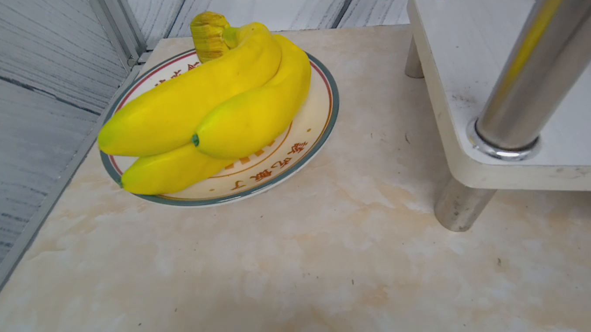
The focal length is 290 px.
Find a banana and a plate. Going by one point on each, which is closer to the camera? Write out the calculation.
Banana: pixel (252, 117), depth ≈ 18.3 cm
Plate: pixel (258, 171), depth ≈ 21.8 cm
Depths: 18.3 < 21.8
Answer: banana
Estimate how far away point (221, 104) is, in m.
0.180
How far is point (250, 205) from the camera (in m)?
0.212
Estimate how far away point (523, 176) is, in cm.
13.3
